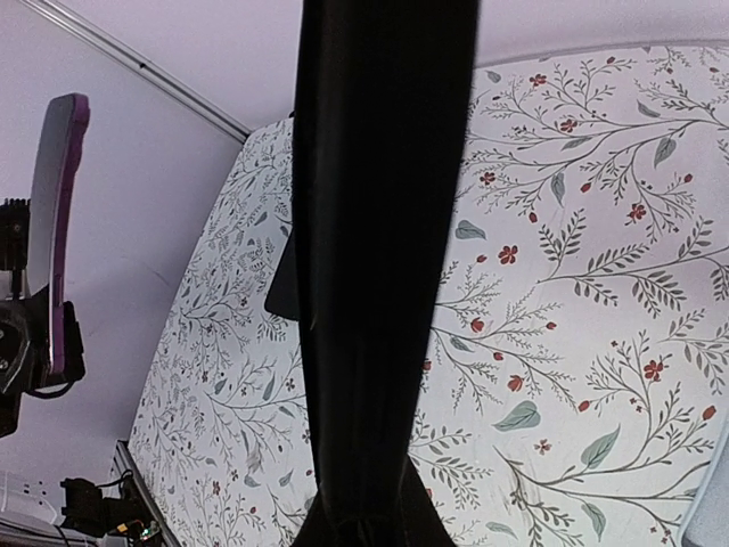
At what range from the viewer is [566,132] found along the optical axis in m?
0.293

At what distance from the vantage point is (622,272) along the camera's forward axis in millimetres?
227

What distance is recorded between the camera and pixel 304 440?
1.151 feet

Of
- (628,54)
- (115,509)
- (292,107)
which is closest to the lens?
(628,54)

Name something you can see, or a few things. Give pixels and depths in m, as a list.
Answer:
- case (285, 290): 0.448 m

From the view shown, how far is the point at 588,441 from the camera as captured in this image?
0.201 metres

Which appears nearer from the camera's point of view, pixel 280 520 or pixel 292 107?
pixel 280 520

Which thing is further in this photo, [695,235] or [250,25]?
[250,25]

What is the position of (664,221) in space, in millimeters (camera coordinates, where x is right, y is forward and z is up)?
(209, 216, 35)

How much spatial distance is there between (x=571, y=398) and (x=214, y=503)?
420 mm

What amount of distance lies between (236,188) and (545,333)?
60.0 centimetres

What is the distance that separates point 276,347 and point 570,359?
1.028 ft

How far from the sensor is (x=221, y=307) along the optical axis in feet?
1.806

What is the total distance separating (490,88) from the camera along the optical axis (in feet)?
1.213

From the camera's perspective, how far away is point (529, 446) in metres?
0.225

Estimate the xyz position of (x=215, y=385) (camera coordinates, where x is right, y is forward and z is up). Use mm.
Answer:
(-203, 484, -154)

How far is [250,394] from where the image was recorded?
430mm

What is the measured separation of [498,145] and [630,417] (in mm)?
258
